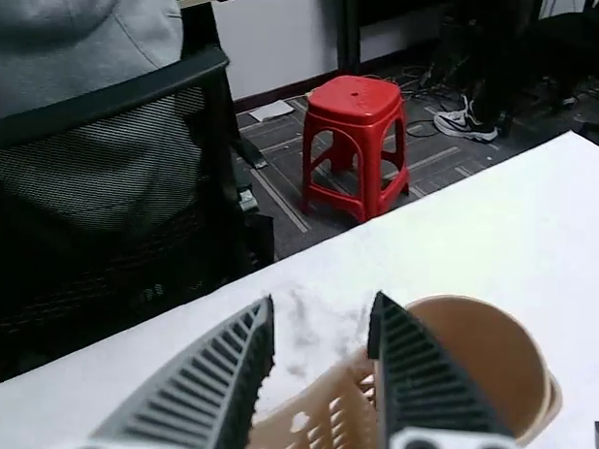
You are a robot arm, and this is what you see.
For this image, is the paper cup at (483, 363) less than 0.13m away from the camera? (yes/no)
no

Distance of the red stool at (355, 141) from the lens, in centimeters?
It's roughly 132.9cm from the lens.

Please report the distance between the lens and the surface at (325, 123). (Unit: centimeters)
The surface at (325, 123) sits about 135.1cm away.

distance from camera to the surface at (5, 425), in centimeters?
I'd say 37.2cm.

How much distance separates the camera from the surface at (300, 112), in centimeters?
About 209.8cm from the camera.

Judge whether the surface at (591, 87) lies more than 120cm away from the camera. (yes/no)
yes

